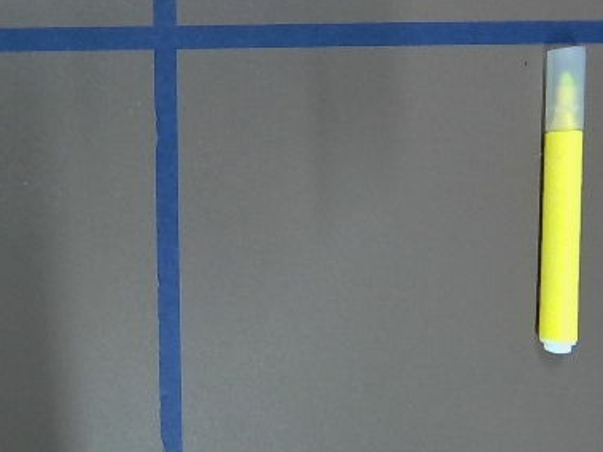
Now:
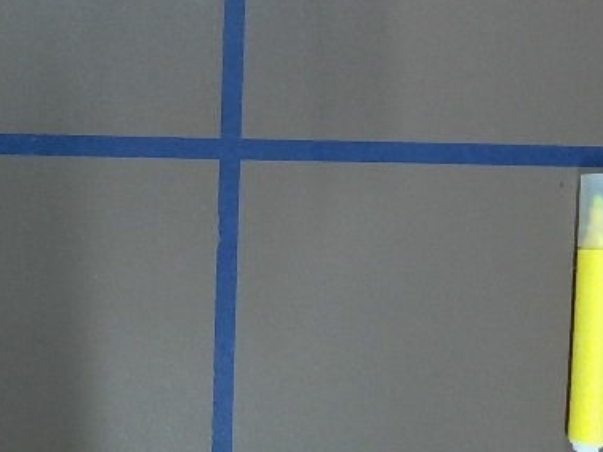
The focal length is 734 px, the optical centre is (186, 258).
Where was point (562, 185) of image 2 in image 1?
[527, 63]
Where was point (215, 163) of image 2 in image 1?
[150, 53]
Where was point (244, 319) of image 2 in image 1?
[188, 223]
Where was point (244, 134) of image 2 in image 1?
[179, 20]
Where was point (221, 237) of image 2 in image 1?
[160, 135]
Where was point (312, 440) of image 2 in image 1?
[266, 350]
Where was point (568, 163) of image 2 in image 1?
[533, 39]
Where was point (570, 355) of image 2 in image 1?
[539, 249]
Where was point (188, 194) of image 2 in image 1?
[121, 89]
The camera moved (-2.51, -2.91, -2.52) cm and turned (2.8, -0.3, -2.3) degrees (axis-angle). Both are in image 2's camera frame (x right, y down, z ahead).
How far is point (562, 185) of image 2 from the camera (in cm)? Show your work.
In image 1: (527, 63)
Lens distortion: small
With the camera's turn undone = (527, 63) rotated by (-2.8, 0.3, 2.3) degrees = (535, 114)
Shift in y = 114 - 185 = -71 px
Pixels from centre = 114 - 258 = -144 px
Depth = (focal length * move down - pixels from centre * move ahead) / shift = (734 * (-2.91) - (-144) * (-2.52)) / (-71) = (-2135.94 - 362.88) / (-71) = -2498.82 / (-71) = 35.2 cm
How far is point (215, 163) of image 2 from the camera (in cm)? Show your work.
In image 1: (150, 53)
Lens distortion: small
With the camera's turn undone = (150, 53) rotated by (-2.8, 0.3, 2.3) degrees = (162, 90)
Shift in y = 90 - 163 = -73 px
Pixels from centre = 90 - 258 = -168 px
Depth = (focal length * move down - pixels from centre * move ahead) / shift = (734 * (-2.91) - (-168) * (-2.52)) / (-73) = (-2135.94 - 423.36) / (-73) = -2559.3 / (-73) = 35.1 cm
